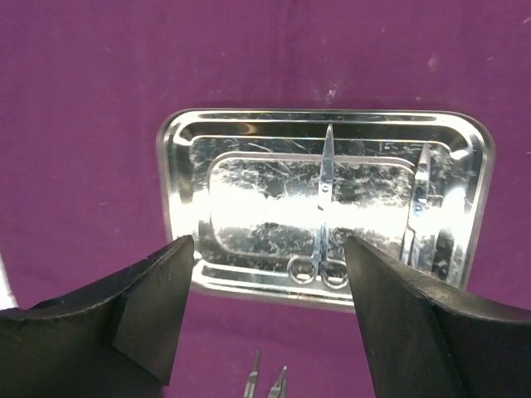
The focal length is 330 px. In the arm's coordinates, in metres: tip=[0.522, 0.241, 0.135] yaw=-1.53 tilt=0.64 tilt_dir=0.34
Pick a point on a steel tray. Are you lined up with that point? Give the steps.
Steel tray: at (241, 169)
Going straight down, the gripper lands at: (302, 188)
Error right in the image ≈ -0.050 m
Error up in the image ≈ 0.013 m
Image right, in the arm's axes = (cos(yaw), sin(yaw)) = (cos(-1.53), sin(-1.53)) = (0.041, -0.999)
Image up, in the arm's axes = (-sin(yaw), cos(yaw)) = (0.999, 0.041)
Move = error right * image right + error up * image up = -0.050 * (0.041, -0.999) + 0.013 * (0.999, 0.041) = (0.011, 0.050) m
Target = tip + move = (0.522, 0.241) + (0.011, 0.050) = (0.533, 0.291) m
Distance to move = sqrt(0.011^2 + 0.050^2) = 0.051 m
Lined up (within 0.02 m)? 0.051 >= 0.02, so no
